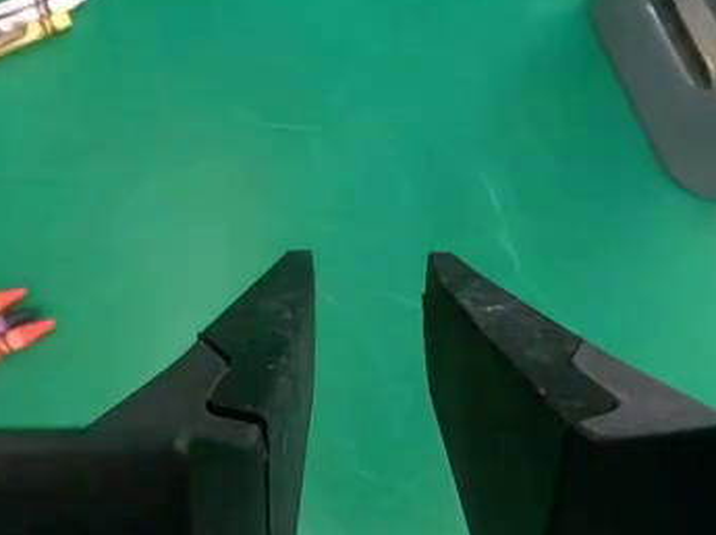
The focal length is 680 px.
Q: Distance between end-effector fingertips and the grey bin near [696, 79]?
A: ~21.7 cm
